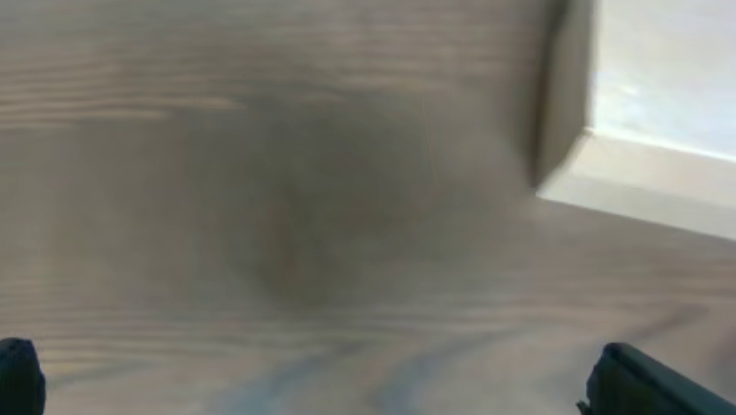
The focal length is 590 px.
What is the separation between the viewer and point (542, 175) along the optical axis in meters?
0.415

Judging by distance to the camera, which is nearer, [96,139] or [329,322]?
[329,322]

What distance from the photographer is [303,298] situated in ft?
1.290

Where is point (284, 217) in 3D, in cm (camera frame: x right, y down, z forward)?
(-6.0, 0.7, 41.1)

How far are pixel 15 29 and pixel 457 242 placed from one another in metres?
0.403

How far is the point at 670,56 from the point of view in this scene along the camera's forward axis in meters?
0.342

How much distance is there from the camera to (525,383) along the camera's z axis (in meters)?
0.380

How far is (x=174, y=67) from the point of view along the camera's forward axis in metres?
0.452

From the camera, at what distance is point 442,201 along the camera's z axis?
1.377 feet

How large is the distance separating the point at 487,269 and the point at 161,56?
30.0 cm

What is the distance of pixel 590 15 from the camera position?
1.180 feet

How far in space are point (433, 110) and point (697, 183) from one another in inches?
6.92

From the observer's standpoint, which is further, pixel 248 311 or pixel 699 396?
pixel 248 311

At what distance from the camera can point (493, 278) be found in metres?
0.402

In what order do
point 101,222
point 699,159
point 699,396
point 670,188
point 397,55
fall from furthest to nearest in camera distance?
point 397,55
point 101,222
point 670,188
point 699,159
point 699,396

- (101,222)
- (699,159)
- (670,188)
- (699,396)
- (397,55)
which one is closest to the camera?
(699,396)

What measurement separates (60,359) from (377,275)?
21.7 centimetres

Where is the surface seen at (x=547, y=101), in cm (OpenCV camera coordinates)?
(13.2, -7.9, 44.5)

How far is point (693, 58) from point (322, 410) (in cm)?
29.8

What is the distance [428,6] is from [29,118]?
33.2 centimetres

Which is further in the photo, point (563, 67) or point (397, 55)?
point (397, 55)

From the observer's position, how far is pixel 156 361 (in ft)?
1.230

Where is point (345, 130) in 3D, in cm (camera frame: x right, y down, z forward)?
(-1.8, -5.8, 43.6)
